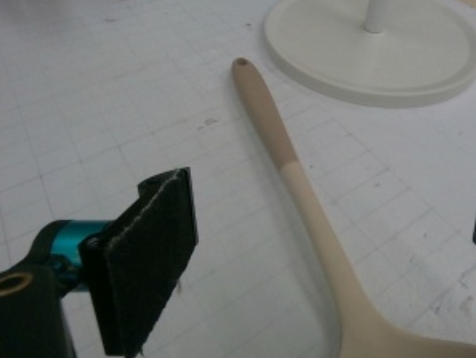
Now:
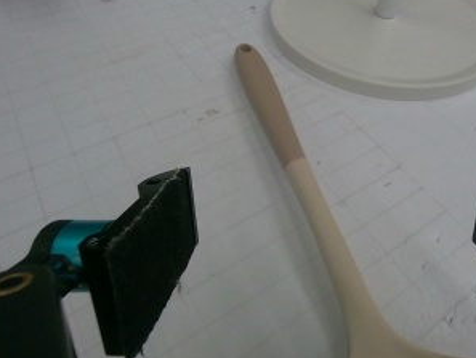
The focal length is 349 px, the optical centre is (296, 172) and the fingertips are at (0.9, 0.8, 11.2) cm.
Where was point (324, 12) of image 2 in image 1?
[315, 27]
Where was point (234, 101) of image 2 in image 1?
[232, 111]
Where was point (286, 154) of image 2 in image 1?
[280, 158]
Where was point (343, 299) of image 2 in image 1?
[335, 289]
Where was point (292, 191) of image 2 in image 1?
[286, 192]
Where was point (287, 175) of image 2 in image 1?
[282, 178]
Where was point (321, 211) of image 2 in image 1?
[313, 209]
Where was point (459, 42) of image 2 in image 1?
[443, 54]
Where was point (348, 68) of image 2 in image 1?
[338, 78]
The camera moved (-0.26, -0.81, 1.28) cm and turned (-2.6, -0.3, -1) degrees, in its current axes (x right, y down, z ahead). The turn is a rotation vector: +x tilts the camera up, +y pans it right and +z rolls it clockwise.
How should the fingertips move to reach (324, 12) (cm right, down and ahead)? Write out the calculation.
Same point in image 1: (315, 27)
Lens distortion: small
Corrected for the turn = (315, 27) rotated by (2.6, 0.3, 1) degrees = (320, 8)
Shift in x = 320 - 324 = -4 px, too small to triangulate
Depth ≈ 30.2 cm
Right of the camera ≈ 2.4 cm
Down from the camera ≈ -14.0 cm
Offset = (right, down, depth) - fingertips = (2.4, -14.0, 30.2) - (0.9, 0.8, 11.2) = (1.5, -14.8, 19.0) cm
Is that point where the fingertips would close? no
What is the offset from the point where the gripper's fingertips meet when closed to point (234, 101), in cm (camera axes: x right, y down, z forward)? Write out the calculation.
Same point in image 1: (232, 111)
Lens distortion: small
Corrected for the turn = (232, 111) rotated by (2.6, 0.3, 1) degrees = (235, 93)
Shift in y = 93 - 101 = -8 px, too small to triangulate
Depth ≈ 24.6 cm
Right of the camera = (x - centre x) × depth / focal length = (234 - 296) × 24.6 / 349 = -4.4 cm
Down from the camera = (y - centre y) × depth / focal length = (101 - 172) × 24.6 / 349 = -5.0 cm
Offset = (right, down, depth) - fingertips = (-4.4, -5.0, 24.6) - (0.9, 0.8, 11.2) = (-5.3, -5.8, 13.4) cm
Is that point where the fingertips would close? no
